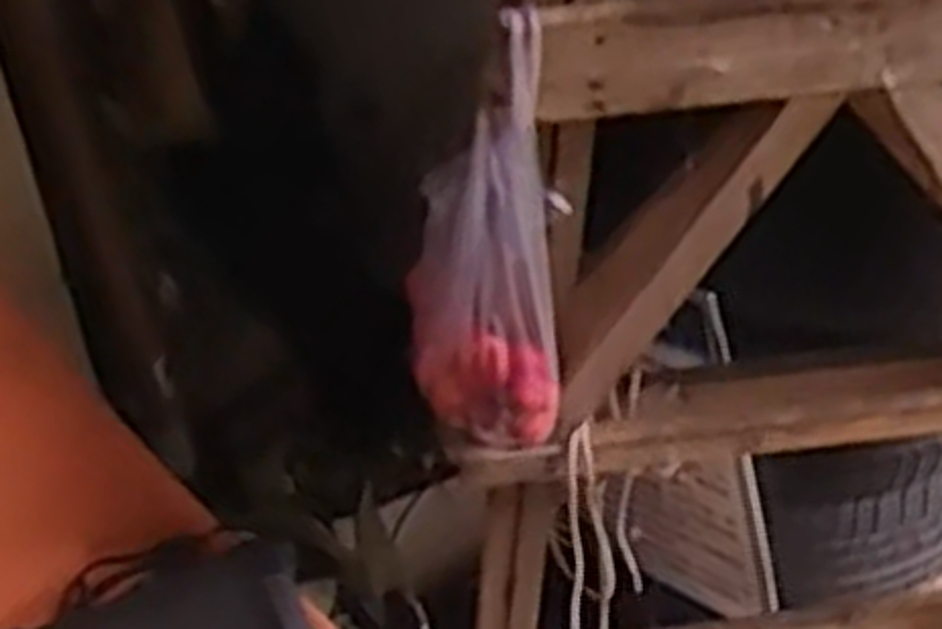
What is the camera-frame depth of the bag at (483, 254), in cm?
125.1
